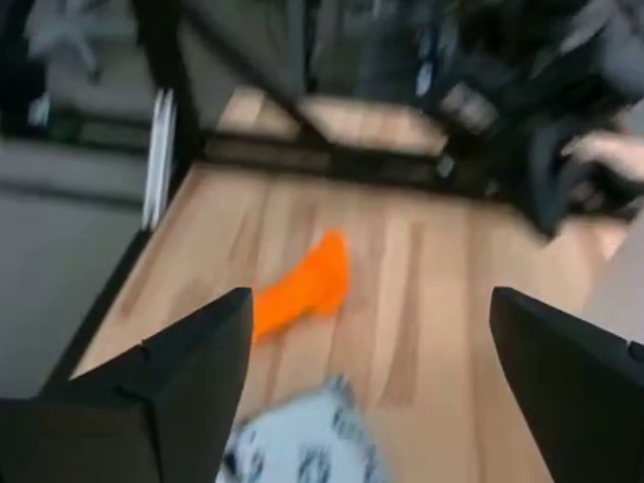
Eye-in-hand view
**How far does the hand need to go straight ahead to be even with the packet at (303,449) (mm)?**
164

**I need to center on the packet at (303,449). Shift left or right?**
left

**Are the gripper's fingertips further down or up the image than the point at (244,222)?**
down

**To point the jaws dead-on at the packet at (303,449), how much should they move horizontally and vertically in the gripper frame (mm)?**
left 41 / down 215

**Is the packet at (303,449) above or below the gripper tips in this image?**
below

